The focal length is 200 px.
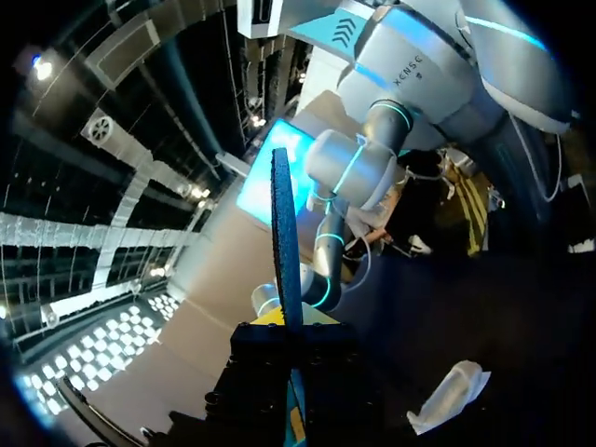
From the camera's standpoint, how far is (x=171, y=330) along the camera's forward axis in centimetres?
193.1

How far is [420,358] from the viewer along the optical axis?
0.379 m

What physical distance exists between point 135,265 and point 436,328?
23.026ft

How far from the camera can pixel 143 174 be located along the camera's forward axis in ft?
10.796

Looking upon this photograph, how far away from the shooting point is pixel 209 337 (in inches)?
84.29

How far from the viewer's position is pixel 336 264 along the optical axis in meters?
0.531

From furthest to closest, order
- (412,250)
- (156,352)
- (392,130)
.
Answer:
(156,352) → (412,250) → (392,130)

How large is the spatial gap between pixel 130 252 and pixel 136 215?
1.279m

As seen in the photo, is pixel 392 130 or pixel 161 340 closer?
pixel 392 130

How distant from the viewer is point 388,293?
2.359ft

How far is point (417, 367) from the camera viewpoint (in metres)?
0.365

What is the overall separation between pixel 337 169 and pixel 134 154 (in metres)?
4.349

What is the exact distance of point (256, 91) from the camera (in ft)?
16.530

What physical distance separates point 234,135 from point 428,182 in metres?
6.317

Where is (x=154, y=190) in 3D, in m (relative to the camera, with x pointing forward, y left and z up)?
(4.209, 3.819, 1.006)

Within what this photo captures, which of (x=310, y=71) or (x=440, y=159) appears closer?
(x=440, y=159)

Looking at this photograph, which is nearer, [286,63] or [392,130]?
[392,130]

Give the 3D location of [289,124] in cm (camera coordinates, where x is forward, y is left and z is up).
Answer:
(155.5, 6.5, 90.6)

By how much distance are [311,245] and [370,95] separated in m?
1.994

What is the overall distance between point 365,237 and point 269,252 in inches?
51.05

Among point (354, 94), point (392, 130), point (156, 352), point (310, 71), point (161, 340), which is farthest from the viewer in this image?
point (310, 71)

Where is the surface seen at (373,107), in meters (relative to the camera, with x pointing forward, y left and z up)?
(0.413, -0.200, 0.312)

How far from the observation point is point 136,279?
4818mm
